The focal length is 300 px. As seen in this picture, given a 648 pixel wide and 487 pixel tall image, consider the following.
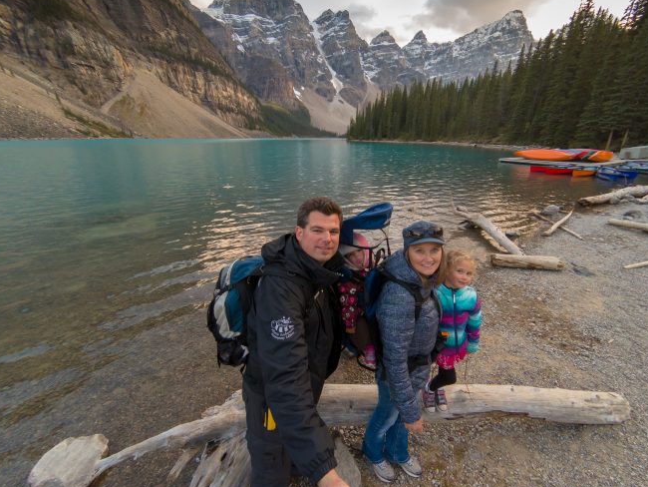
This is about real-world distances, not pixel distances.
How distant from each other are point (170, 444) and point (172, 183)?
3130 cm

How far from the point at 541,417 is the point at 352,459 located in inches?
111

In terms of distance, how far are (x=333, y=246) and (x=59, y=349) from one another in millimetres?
8230

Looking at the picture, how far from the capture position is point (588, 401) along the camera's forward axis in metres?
4.12

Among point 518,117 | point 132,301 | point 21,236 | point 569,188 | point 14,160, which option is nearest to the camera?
point 132,301

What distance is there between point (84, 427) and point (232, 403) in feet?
9.81

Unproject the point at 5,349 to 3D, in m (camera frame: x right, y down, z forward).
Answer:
(-7.43, 2.50, 7.49)

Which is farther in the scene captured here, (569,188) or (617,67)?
(617,67)

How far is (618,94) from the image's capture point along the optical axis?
41.4 m

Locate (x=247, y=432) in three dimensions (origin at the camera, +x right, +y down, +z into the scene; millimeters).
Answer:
(-744, 1886, 3020)

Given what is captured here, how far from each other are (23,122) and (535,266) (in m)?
115

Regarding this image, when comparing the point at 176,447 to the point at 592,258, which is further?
the point at 592,258

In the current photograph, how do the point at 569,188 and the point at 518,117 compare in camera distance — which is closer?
the point at 569,188

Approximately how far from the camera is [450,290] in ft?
12.8

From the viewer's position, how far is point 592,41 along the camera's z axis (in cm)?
5453

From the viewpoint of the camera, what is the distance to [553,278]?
30.6 feet

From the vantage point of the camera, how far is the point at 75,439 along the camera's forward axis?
14.4 feet

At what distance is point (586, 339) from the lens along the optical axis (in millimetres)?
6268

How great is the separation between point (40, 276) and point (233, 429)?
11.3 meters

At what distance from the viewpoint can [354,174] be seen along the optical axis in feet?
127

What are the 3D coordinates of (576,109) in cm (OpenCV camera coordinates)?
(4724, -2496, 5247)

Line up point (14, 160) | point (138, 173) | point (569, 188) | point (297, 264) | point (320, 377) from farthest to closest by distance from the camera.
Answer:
point (14, 160), point (138, 173), point (569, 188), point (320, 377), point (297, 264)

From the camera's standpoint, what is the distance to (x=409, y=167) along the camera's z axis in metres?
44.3
